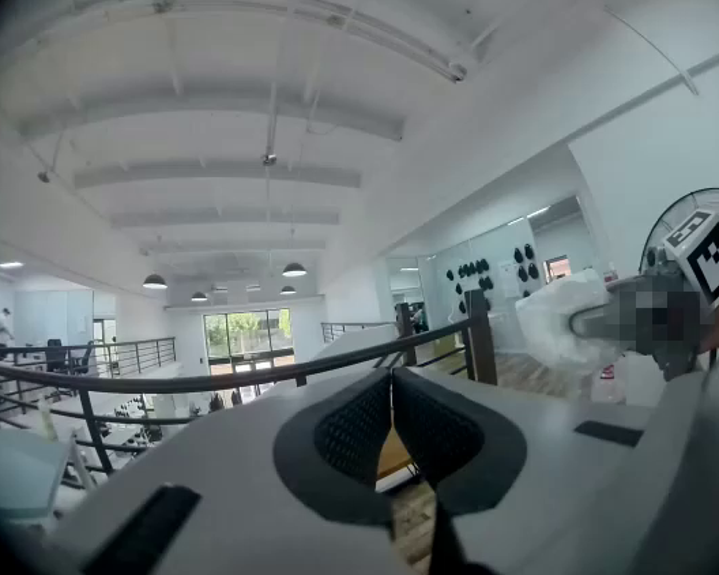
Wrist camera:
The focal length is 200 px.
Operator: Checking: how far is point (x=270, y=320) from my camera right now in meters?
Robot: 7.20m
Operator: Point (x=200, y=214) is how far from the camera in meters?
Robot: 3.71m
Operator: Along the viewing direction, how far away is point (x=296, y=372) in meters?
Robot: 1.10m
